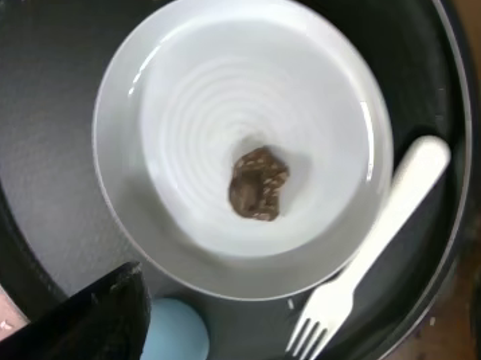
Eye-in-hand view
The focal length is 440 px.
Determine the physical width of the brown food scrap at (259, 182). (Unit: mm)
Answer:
Around 29 mm across.
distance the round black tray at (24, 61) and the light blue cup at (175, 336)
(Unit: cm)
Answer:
approx 21 cm
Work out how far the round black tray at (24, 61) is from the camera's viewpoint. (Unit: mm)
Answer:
Its depth is about 305 mm.
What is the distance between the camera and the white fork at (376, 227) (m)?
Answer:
Depth: 0.25 m.
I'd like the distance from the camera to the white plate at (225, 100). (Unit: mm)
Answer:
Depth: 273 mm.
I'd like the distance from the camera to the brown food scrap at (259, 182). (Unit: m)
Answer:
Close to 0.26 m.
